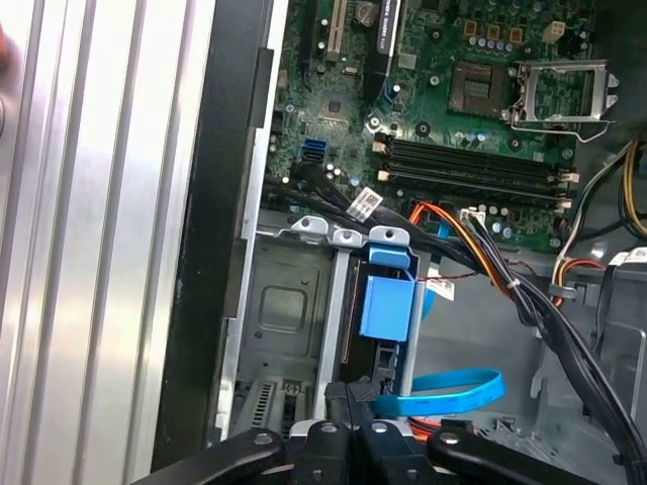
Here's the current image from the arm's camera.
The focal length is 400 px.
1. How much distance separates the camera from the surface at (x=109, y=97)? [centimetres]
32.2
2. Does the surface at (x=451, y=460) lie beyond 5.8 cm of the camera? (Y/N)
Y
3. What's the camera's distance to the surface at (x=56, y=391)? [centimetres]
32.3
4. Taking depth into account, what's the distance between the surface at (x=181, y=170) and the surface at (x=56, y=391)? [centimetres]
20.7
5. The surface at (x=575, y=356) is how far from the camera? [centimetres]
22.2
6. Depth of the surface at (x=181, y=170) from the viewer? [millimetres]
326
